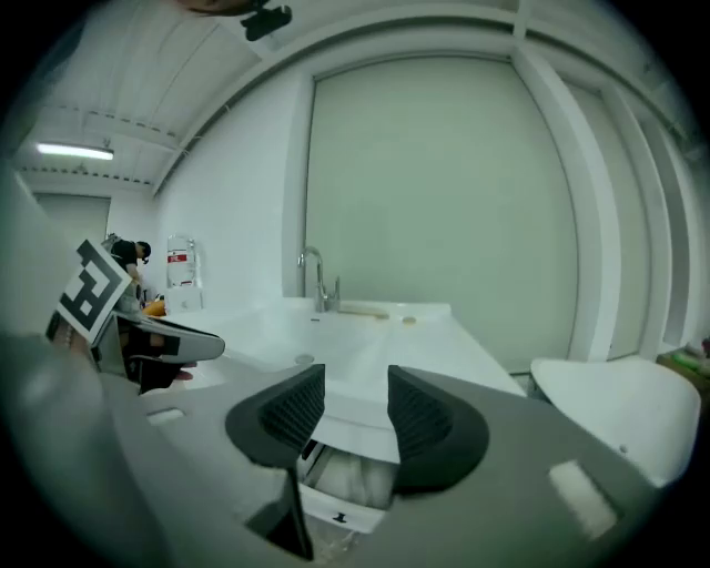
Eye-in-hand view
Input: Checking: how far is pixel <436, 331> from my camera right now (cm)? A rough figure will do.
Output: ~47 cm
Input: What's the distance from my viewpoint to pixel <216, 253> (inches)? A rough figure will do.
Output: ~41 in
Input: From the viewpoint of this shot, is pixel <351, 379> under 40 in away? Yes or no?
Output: yes
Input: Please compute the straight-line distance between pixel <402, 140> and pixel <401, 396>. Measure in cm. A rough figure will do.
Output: ~104 cm
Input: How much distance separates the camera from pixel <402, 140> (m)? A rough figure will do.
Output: ~0.70 m
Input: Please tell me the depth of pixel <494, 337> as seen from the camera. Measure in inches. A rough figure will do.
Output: ~25 in
